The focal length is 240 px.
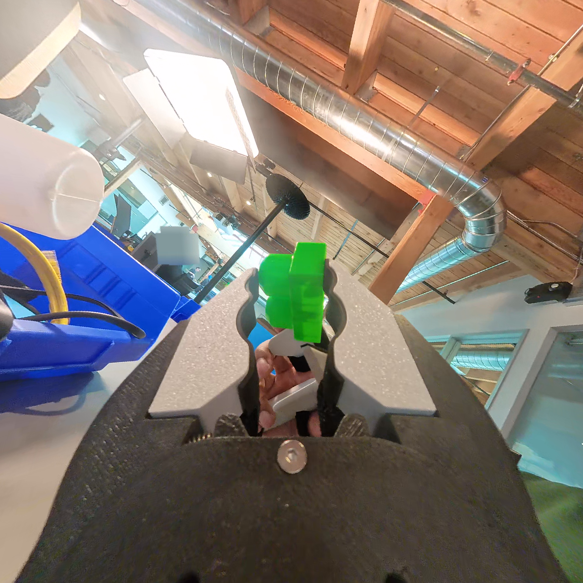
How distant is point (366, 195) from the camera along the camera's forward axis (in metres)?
2.379

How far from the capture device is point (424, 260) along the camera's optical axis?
2.682 m

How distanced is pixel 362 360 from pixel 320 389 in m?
0.105

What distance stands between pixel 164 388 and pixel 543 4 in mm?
2635

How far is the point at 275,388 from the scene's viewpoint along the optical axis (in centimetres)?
25.1

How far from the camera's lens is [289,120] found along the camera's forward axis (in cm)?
249.2

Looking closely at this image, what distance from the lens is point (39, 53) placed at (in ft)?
1.242

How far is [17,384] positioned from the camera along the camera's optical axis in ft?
0.543

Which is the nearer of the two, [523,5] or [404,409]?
[404,409]

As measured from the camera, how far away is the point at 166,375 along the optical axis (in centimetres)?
7.2

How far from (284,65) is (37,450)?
8.384 feet

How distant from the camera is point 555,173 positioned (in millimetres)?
1980

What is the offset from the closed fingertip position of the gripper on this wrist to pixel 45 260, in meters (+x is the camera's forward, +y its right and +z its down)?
(0.070, -0.224, -0.012)

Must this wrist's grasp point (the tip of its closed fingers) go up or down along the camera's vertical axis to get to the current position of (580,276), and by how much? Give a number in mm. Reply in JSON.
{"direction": "up", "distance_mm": 107}

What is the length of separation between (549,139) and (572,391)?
1835mm

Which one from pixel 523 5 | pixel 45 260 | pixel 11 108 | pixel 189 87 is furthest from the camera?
pixel 11 108

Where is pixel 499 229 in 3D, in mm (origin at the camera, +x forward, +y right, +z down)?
(1831, 1555, -467)

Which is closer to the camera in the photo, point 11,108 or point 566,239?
point 566,239

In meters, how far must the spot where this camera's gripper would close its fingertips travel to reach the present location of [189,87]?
0.676

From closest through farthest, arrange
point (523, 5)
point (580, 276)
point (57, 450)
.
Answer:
point (57, 450), point (523, 5), point (580, 276)

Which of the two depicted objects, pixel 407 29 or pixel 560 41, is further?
pixel 407 29

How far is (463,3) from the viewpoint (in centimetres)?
159.4

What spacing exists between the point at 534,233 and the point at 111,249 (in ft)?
9.515

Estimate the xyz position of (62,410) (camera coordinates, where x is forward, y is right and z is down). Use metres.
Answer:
(0.171, -0.161, 0.083)

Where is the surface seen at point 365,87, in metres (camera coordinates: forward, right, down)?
(2.218, 0.673, -1.852)

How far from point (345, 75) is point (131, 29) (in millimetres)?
2873

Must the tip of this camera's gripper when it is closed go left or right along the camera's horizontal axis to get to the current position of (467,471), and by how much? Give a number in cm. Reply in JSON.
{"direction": "right", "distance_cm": 3.7}
